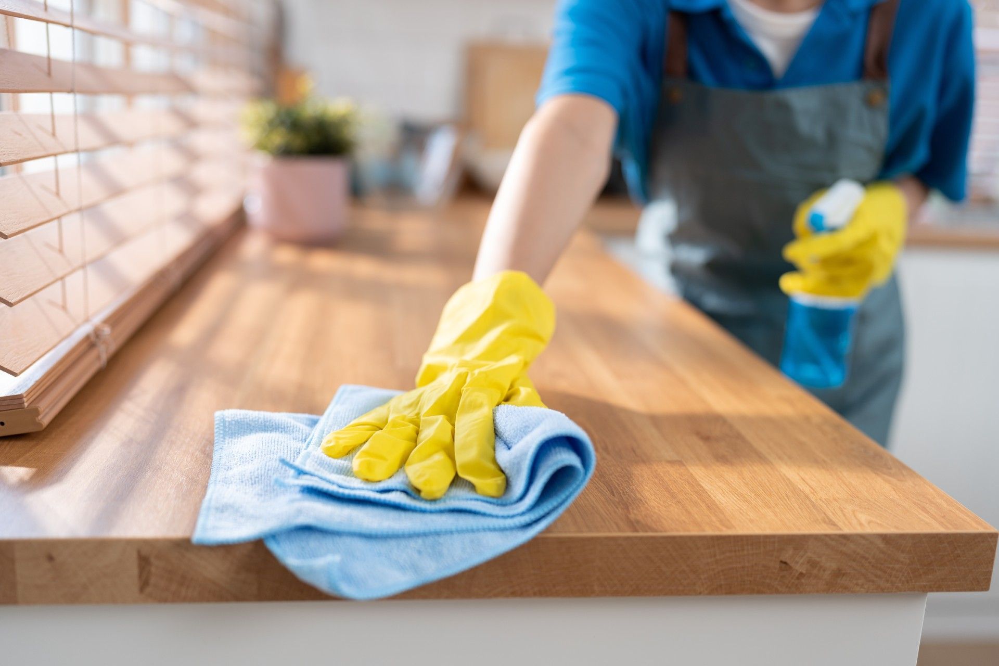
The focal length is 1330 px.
Question: Quick question, how long is the spray bottle at pixel (822, 312)? (Unit: m) Leave out the unit.
Answer: 0.22

Question: Width across the pink flower pot at pixel (299, 197), please. (Unit: m) Leave out the unit.
Answer: 0.14

Question: Of the yellow rubber glove at pixel (458, 391) and the spray bottle at pixel (822, 312), which one is farther from the camera?
Answer: spray bottle

Question: Hey, how wide's the yellow rubber glove at pixel (458, 391)? (Unit: m) Leave out the unit.
Answer: 0.11

Question: How much jaw opening does the spray bottle at pixel (822, 312) require? (Unit: m) Leave out the unit.
Answer: 0.07

